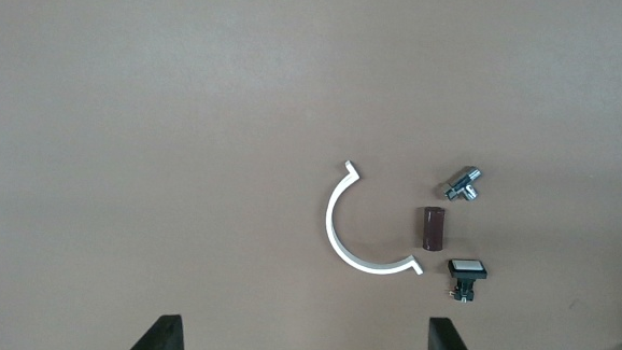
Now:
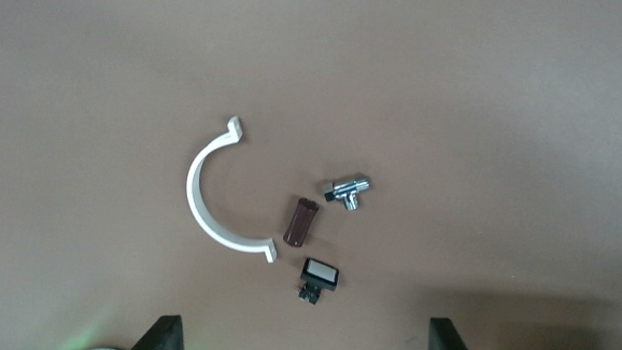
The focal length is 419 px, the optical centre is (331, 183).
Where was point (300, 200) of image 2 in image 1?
[426, 209]
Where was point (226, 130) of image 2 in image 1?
[346, 173]
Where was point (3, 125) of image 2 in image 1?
[163, 244]
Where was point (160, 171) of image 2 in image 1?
[299, 232]
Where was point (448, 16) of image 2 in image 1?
[487, 13]
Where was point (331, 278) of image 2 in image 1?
[480, 267]
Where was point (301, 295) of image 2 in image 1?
[457, 296]
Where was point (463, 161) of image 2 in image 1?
[549, 120]
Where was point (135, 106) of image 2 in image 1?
[263, 185]
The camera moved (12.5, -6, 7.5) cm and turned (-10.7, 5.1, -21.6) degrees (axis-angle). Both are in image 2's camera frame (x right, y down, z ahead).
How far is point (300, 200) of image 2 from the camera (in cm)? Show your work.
Match in image 1: (426, 209)
Lens distortion: small
Corrected for the turn = (426, 209) rotated by (10.7, -5.1, 21.6) degrees = (387, 158)
Disparity in x = 387 - 300 = 87 px
Pixels from centre = 387 - 331 = 56 px
Depth = (focal length × move right - pixels from centre × move ahead) / disparity = (419 × 12.5 - 56 × 7.5) / 87 = (5237.5 - 420) / 87 = 4817.5 / 87 = 55.4 cm
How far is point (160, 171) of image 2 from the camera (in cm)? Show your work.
Match in image 1: (299, 232)
Lens distortion: small
Corrected for the turn = (299, 232) rotated by (10.7, -5.1, 21.6) degrees = (261, 133)
Disparity in x = 261 - 160 = 101 px
Pixels from centre = 261 - 331 = -70 px
Depth = (focal length × move right - pixels from centre × move ahead) / disparity = (419 × 12.5 - (-70) × 7.5) / 101 = (5237.5 - (-525)) / 101 = 5762.5 / 101 = 57.1 cm
